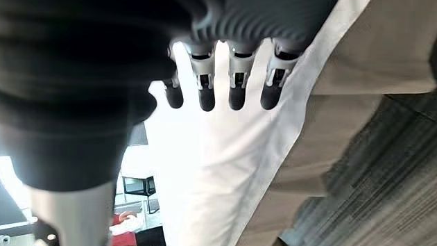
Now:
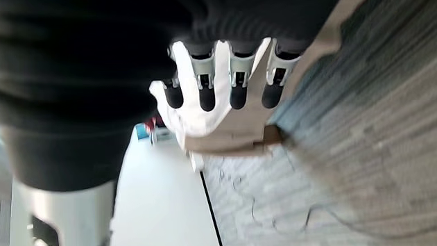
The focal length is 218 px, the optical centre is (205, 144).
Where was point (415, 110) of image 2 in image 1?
[417, 240]
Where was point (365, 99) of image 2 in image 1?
[364, 224]
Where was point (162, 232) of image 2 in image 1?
out of view
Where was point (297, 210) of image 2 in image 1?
out of view
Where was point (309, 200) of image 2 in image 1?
out of view
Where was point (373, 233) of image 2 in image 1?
out of view
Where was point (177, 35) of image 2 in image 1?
on the gripper
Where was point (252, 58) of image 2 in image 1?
on the gripper
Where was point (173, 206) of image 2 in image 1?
out of view
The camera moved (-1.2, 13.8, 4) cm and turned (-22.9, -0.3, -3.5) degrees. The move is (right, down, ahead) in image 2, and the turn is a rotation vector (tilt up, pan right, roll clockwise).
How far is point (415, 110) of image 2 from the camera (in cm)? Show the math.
In image 1: (417, 240)
Lens distortion: small
Corrected for the turn = (417, 240) rotated by (22.9, 0.3, 3.5) degrees = (396, 159)
Shift in y = 159 - 110 = 49 px
Pixels from centre = 159 - 144 = 15 px
Depth = (focal length · move down - pixels from centre · move ahead) / shift = (218 · 13.8 - 15 · 4) / 49 = (3008.4 - 60) / 49 = 2948.4 / 49 = 60.2 cm
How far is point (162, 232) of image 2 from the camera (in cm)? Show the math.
In image 1: out of view, so can't triangulate
Depth by eye ≈ 254.4 cm
